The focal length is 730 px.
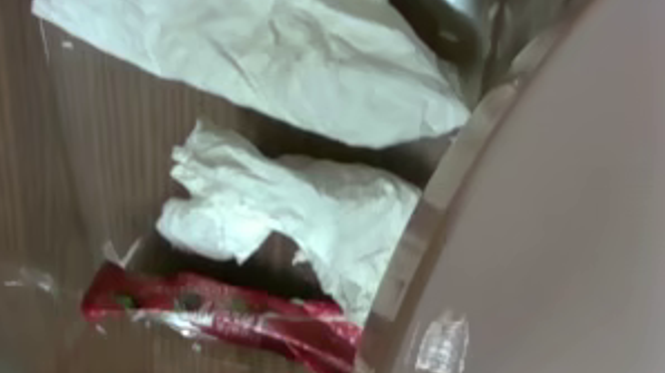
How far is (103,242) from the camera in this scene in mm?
321

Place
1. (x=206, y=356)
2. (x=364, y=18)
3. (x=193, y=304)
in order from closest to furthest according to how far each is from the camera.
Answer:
(x=364, y=18)
(x=193, y=304)
(x=206, y=356)

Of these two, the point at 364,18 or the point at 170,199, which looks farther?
the point at 170,199

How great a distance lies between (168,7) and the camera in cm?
22.4

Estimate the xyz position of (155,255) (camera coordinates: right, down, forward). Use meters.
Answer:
(-0.078, 0.031, 0.318)

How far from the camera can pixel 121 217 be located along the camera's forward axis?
1.021 ft

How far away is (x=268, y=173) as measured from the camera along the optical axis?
0.765 feet

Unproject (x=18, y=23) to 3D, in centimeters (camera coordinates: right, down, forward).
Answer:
(-11.1, -5.7, 26.3)

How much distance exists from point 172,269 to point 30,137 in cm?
8.0

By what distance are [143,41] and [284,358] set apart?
169 millimetres

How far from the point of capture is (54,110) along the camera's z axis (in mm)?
287

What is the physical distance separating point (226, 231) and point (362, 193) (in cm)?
6.8

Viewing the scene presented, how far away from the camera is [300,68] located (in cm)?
21.2

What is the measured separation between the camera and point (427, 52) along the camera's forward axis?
0.694 ft

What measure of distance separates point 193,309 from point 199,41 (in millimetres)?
107

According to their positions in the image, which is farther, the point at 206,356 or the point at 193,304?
the point at 206,356

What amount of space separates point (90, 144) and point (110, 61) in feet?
0.13

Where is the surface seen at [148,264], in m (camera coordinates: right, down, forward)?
(-0.082, 0.035, 0.322)

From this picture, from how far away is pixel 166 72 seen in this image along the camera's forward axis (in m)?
0.23

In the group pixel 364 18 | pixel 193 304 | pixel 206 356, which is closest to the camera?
pixel 364 18

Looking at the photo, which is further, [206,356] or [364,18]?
[206,356]

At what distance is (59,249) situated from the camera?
0.33 metres

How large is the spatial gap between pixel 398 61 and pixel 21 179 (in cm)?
16.8
